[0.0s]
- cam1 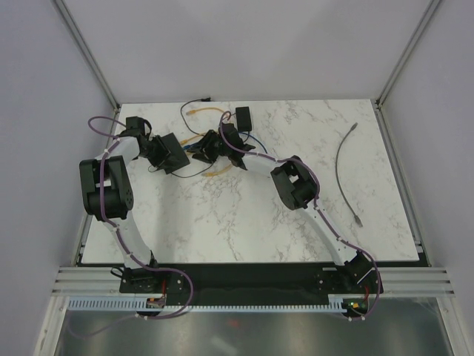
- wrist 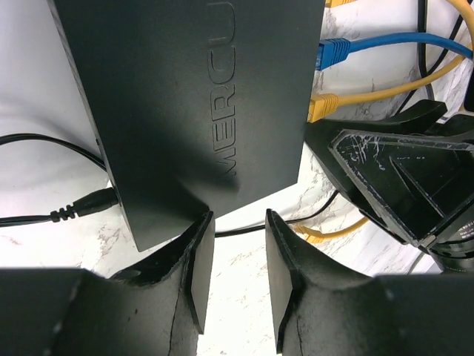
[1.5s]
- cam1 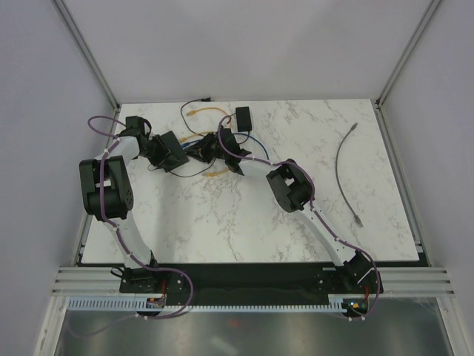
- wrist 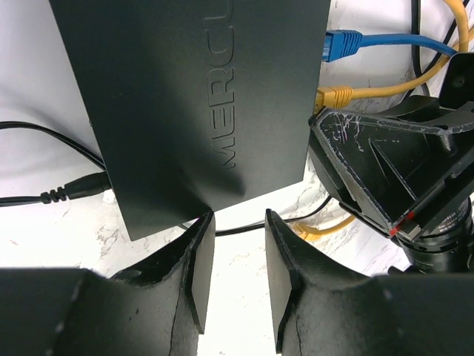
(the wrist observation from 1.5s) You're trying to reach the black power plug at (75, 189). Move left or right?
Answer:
I'm going with left.
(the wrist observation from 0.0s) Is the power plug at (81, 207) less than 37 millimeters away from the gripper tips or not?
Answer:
No.
